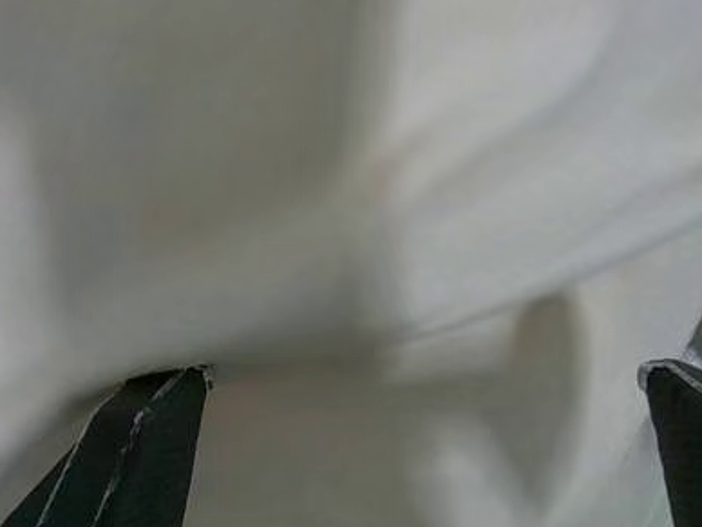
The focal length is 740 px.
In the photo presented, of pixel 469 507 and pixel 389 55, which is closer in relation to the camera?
pixel 389 55

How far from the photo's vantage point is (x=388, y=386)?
0.383 ft

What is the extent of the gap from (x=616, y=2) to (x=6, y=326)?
88 mm

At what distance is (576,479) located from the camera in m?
0.13

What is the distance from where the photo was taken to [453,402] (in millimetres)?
121

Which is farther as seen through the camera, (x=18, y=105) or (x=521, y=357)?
(x=521, y=357)

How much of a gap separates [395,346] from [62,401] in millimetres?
45

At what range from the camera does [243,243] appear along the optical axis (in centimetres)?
9.2

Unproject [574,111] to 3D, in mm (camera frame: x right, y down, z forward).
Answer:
(30, -21, 99)

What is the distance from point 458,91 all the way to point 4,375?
67 millimetres

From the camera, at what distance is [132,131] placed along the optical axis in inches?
3.56

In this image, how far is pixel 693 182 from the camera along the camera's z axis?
0.379ft

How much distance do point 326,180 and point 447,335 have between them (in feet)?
0.12

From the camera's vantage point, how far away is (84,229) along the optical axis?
0.303 ft

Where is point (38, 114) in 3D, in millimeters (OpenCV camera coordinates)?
(-37, -18, 90)

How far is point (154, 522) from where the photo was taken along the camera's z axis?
0.280ft

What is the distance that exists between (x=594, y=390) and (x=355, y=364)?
4.5 cm

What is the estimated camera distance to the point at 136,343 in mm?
93

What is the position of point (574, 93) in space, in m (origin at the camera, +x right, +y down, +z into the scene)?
(0.030, -0.023, 0.098)
